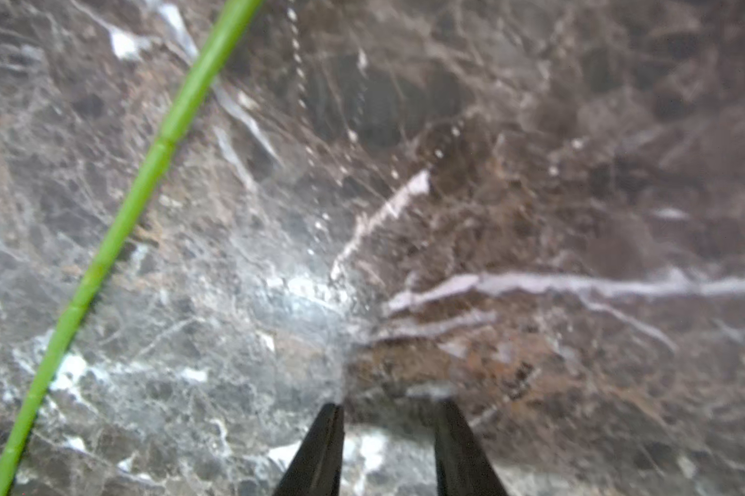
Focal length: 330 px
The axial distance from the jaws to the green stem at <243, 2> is 28 mm.
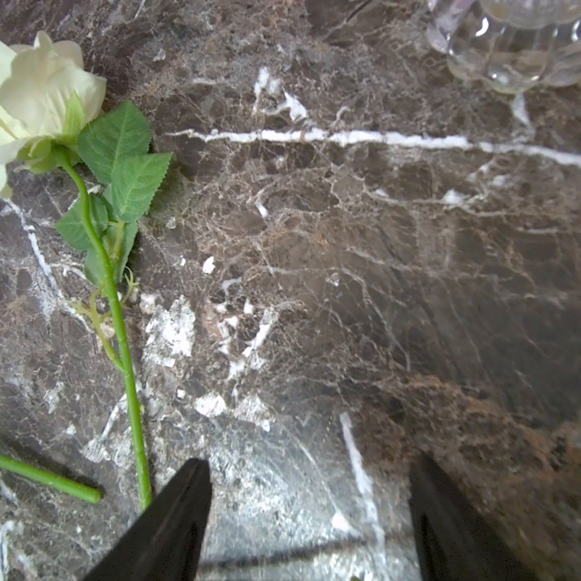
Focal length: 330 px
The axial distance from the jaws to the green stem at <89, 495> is 48 mm.
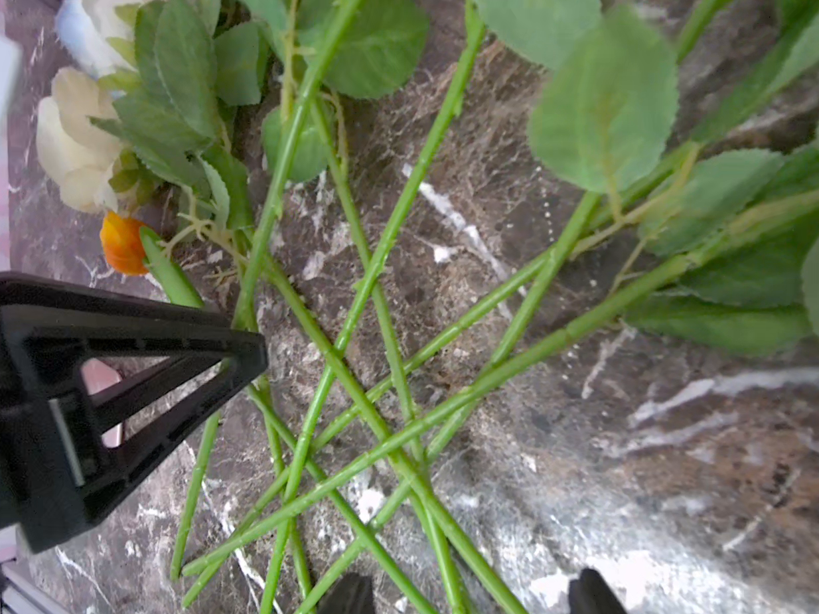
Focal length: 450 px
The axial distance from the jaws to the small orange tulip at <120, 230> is 219 mm.
